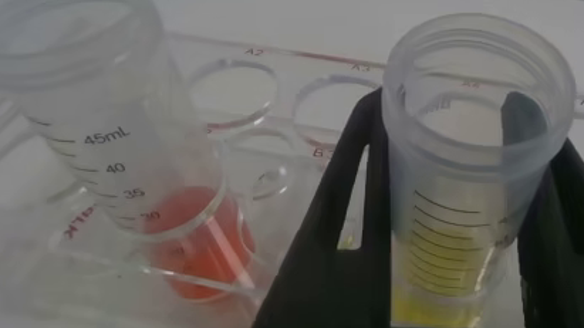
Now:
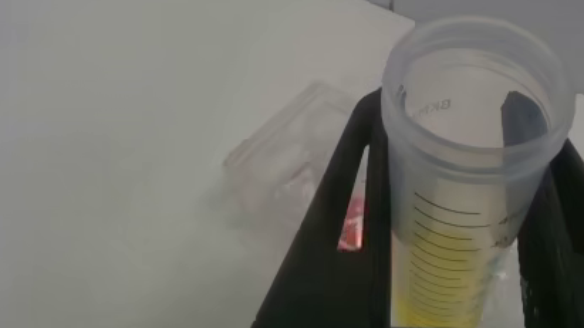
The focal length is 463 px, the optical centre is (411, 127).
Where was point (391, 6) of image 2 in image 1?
out of view
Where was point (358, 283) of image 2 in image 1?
on the gripper
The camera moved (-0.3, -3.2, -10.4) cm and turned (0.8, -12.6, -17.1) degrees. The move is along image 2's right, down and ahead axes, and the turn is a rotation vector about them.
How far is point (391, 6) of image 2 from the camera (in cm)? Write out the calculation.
Match in image 1: out of view, so can't triangulate
Depth ≈ 45.2 cm
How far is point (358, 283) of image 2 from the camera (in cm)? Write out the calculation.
Match in image 1: it moves with the camera, so can't triangulate
Depth ≈ 7.2 cm
